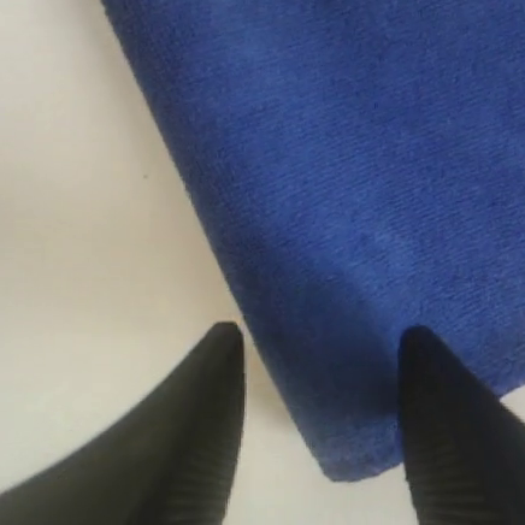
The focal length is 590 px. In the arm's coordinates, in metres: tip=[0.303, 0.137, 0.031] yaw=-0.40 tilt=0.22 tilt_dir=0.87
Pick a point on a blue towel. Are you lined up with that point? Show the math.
Blue towel: pixel (452, 141)
Where the gripper would land: (318, 366)
Error right in the image: about 0.029 m
Error up in the image: about 0.047 m
Image right, in the arm's axes = (cos(yaw), sin(yaw)) = (cos(-0.40), sin(-0.40)) = (0.921, -0.389)
Image up, in the arm's axes = (-sin(yaw), cos(yaw)) = (0.389, 0.921)
Move = error right * image right + error up * image up = 0.029 * (0.921, -0.389) + 0.047 * (0.389, 0.921) = (0.045, 0.032) m
New position = tip + move = (0.303, 0.137) + (0.045, 0.032) = (0.348, 0.169) m
Length of the move = sqrt(0.045^2 + 0.032^2) = 0.055 m
Lined up (within 0.02 m)? 0.055 >= 0.02, so no
